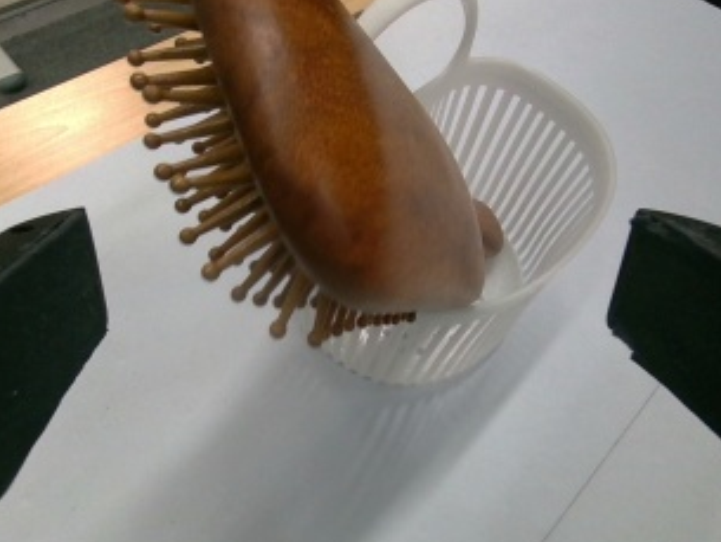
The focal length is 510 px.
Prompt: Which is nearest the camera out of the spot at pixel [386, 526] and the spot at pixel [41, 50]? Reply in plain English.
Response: The spot at pixel [386, 526], I think.

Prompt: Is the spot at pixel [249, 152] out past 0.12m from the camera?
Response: nope

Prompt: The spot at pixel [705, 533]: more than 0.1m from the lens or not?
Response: yep

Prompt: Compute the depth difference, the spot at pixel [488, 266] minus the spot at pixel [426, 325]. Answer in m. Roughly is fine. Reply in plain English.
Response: Roughly 0.10m farther from the camera.

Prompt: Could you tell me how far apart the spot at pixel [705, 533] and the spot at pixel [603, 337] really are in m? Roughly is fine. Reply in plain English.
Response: Around 0.09m, point to point.

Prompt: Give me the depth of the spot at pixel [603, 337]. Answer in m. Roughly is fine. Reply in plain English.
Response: That's 0.28m.

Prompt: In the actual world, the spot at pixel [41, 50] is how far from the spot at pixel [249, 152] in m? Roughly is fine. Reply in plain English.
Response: Around 1.59m, point to point.

